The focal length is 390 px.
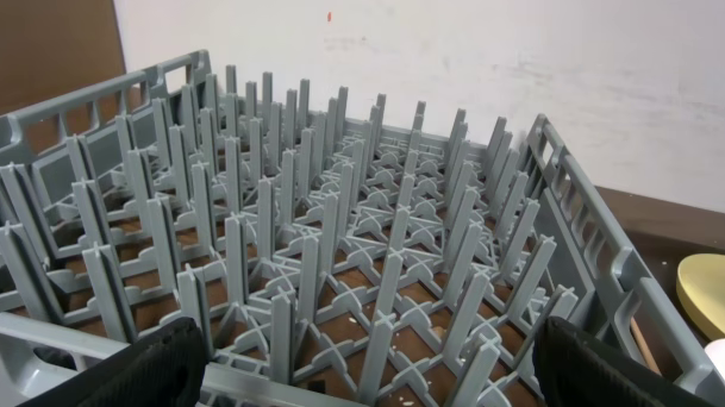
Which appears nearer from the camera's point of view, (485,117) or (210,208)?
(210,208)

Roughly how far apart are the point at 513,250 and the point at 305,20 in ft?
1.407

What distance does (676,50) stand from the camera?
18.81 inches

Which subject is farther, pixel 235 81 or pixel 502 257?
pixel 235 81

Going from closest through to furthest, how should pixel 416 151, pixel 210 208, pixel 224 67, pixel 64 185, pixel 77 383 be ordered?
pixel 77 383 < pixel 210 208 < pixel 64 185 < pixel 416 151 < pixel 224 67

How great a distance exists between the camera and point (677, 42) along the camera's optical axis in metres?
0.474

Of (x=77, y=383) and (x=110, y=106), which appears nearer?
(x=77, y=383)

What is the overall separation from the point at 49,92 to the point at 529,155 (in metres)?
0.662

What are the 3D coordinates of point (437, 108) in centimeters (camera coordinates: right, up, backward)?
(11.1, 14.1, -57.4)

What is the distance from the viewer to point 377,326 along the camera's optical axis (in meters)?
0.189

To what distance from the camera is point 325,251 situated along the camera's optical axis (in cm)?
31.9

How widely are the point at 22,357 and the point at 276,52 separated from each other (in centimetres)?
50.4

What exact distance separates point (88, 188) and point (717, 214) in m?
0.757

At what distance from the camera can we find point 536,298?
331 mm

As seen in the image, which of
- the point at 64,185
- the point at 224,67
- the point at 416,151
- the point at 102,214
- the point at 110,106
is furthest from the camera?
the point at 224,67

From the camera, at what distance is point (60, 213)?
1.124 feet

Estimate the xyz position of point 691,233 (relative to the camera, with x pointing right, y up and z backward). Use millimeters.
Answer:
(428, -39, -495)

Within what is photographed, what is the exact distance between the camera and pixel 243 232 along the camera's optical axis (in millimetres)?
253

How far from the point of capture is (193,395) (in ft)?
0.312

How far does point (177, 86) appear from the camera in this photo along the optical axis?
573 mm

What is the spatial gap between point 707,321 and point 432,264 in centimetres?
24.3

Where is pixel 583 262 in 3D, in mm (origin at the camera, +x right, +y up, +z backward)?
(179, -48, -309)

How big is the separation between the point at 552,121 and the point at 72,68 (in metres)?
0.698
